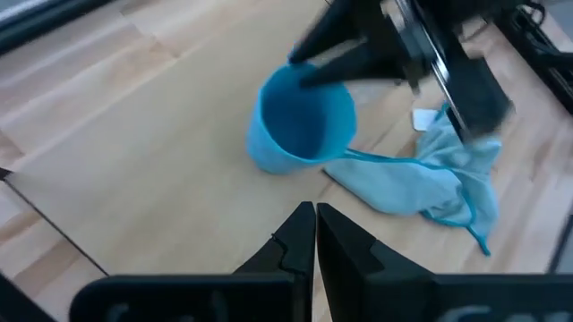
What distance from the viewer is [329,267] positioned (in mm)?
84

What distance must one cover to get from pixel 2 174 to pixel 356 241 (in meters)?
0.30

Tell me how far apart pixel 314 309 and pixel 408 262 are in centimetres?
31.9

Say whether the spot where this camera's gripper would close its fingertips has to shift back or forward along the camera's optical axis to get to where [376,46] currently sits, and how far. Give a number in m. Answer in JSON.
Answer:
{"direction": "forward", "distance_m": 0.057}

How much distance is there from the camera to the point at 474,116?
0.13m

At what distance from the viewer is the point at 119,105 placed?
28.2cm

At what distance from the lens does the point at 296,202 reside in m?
0.36

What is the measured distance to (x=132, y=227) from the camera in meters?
0.26

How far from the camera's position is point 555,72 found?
1.926ft

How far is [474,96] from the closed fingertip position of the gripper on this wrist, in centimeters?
9.0

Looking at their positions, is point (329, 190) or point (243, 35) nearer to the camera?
point (243, 35)

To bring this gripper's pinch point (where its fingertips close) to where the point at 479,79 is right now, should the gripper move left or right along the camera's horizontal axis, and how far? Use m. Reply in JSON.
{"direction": "right", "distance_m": 0.075}

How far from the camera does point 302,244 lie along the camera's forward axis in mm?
71

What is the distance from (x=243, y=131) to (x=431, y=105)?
0.34m

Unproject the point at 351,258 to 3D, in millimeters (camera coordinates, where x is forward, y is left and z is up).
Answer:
(65, -14, -21)

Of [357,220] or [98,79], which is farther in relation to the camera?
[357,220]

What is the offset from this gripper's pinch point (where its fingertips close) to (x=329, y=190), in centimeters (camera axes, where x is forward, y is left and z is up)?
(27.5, -4.3, -1.5)

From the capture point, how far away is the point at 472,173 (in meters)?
0.44

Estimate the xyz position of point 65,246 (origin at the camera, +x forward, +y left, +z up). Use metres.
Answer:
(0.281, 0.219, -0.080)

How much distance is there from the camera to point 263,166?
30.3 centimetres

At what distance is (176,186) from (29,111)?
0.17 m

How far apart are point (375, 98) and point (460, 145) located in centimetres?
13.8

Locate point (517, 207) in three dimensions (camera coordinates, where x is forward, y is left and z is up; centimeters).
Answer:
(49.2, -39.2, -7.5)

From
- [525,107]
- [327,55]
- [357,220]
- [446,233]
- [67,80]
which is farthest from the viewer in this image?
[525,107]

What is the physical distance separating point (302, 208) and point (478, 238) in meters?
0.47

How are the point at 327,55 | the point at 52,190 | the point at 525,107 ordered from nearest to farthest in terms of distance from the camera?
1. the point at 327,55
2. the point at 52,190
3. the point at 525,107
